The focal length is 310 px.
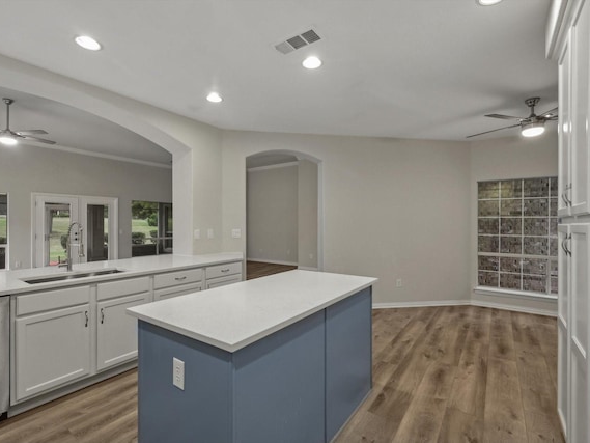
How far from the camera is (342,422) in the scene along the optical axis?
2055 mm

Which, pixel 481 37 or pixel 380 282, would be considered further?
pixel 380 282

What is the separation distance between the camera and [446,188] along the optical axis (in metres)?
5.12

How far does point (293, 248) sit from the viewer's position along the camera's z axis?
8738 millimetres

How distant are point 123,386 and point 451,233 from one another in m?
4.87

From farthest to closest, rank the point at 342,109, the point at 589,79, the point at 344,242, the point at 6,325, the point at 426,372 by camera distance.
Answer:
the point at 344,242 → the point at 342,109 → the point at 426,372 → the point at 6,325 → the point at 589,79

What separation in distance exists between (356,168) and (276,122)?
1.50 metres

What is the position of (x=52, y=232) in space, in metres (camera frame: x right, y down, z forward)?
(-4.78, 0.23, 5.96)

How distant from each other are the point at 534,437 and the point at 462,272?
3.43 meters

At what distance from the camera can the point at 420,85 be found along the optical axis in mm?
3081

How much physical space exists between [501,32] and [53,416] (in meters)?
4.13

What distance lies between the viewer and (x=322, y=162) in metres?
4.79

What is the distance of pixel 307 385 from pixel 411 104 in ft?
10.4

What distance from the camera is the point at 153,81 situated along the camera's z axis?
2853mm

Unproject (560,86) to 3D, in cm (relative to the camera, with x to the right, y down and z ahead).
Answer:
(154, -78, 187)

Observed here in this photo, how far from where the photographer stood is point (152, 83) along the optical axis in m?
2.89

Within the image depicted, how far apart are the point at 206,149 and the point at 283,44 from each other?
2.14 meters

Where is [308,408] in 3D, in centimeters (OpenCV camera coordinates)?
(7, 101, 168)

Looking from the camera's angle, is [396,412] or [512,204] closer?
[396,412]

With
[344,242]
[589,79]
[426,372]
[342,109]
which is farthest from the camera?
[344,242]

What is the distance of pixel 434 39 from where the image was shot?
2.30m

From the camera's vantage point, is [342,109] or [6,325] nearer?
[6,325]

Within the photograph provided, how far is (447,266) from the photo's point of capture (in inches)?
203
